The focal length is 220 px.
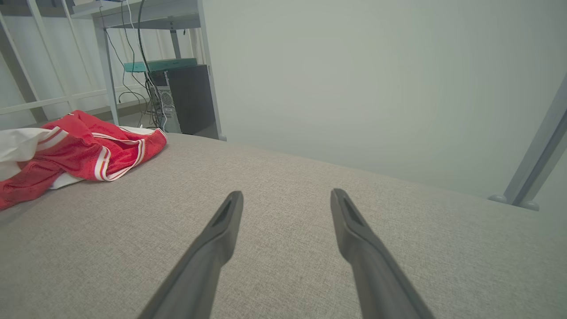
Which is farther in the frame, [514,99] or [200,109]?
[200,109]

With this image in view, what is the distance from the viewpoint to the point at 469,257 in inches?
8.36

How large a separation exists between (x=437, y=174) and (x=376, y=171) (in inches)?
6.34

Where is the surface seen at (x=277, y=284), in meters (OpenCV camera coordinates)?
(-0.005, 0.093, 0.189)

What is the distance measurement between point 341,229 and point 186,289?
5.8 centimetres

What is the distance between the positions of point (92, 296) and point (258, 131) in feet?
2.398

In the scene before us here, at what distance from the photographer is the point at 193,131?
169.6 cm

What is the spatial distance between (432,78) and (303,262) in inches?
22.19

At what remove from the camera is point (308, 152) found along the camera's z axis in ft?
2.547

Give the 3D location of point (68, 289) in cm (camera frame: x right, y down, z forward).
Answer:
(-19.9, 10.3, 19.4)

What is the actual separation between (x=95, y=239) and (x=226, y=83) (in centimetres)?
73.1

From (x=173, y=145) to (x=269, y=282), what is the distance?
0.421 m

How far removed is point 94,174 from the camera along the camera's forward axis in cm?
33.8

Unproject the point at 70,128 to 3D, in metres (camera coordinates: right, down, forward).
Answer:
(-0.363, -0.085, 0.360)

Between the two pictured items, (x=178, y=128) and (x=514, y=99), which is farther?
(x=178, y=128)

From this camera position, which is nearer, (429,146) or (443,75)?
(443,75)

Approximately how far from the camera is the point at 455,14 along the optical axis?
446 mm

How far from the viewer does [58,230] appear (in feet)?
0.841

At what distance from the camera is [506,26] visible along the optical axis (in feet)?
1.362

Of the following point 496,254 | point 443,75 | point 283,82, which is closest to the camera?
point 496,254

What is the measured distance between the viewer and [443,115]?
0.537 m

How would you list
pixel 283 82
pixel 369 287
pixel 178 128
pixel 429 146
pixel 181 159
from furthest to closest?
pixel 178 128, pixel 283 82, pixel 429 146, pixel 181 159, pixel 369 287

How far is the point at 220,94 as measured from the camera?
0.871 m
